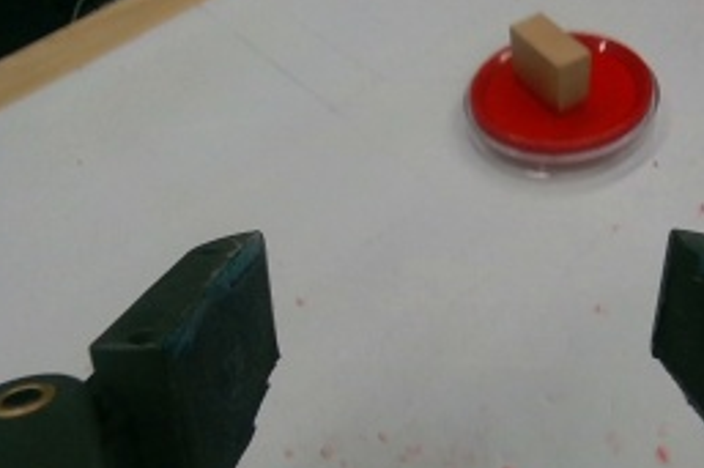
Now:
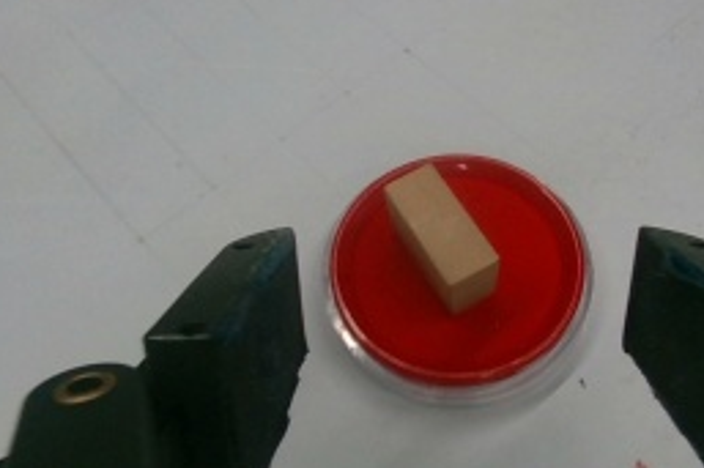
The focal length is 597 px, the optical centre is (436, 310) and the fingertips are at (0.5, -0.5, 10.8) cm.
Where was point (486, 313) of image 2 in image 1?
[581, 113]
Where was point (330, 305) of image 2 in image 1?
[466, 118]
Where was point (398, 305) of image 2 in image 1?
[516, 112]
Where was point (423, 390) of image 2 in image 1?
[535, 158]
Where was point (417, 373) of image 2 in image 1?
[530, 145]
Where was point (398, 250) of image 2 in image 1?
[516, 85]
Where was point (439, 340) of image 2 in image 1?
[547, 127]
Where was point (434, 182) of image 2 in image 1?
[545, 21]
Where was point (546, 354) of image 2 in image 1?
[627, 133]
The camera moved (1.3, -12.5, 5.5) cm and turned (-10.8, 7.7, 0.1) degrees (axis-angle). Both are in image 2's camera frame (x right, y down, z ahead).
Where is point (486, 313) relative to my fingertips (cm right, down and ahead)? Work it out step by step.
Match in image 1: (581, 113)
Lens distortion: small
Without the rotation = (581, 113) rotated by (10.8, -7.7, -0.1) degrees = (506, -15)
Parallax in y = -15 - 313 = -328 px
Pixels from centre = -15 - 310 = -325 px
Depth = (focal length * move down - pixels from centre * move ahead) / parallax = (597 * (-12.5) - (-325) * 5.5) / (-328) = (-7462.5 - (-1787.5)) / (-328) = -5675 / (-328) = 17.3 cm
Right of the camera = (x - centre x) * depth / focal length = (486 - 436) * 17.3 / 597 = 1.4 cm
Down from the camera = (y - centre y) * depth / focal length = (313 - 310) * 17.3 / 597 = 0.1 cm
From the fingertips = (right, down, depth) - fingertips = (1.4, 0.1, 17.3) - (0.5, -0.5, 10.8) = (0.9, 0.6, 6.5) cm
Would the fingertips close on that exact spot? no
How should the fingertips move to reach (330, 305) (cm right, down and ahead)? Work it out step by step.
Match in image 1: (466, 118)
Lens distortion: small
Without the rotation = (466, 118) rotated by (10.8, -7.7, -0.1) degrees = (384, -17)
Parallax in y = -17 - 305 = -322 px
Pixels from centre = -17 - 310 = -327 px
Depth = (focal length * move down - pixels from centre * move ahead) / parallax = (597 * (-12.5) - (-327) * 5.5) / (-322) = (-7462.5 - (-1798.5)) / (-322) = -5664 / (-322) = 17.6 cm
Right of the camera = (x - centre x) * depth / focal length = (330 - 436) * 17.6 / 597 = -3.1 cm
Down from the camera = (y - centre y) * depth / focal length = (305 - 310) * 17.6 / 597 = -0.1 cm
From the fingertips = (right, down, depth) - fingertips = (-3.1, -0.1, 17.6) - (0.5, -0.5, 10.8) = (-3.6, 0.4, 6.8) cm
Would the fingertips close on that exact spot? no
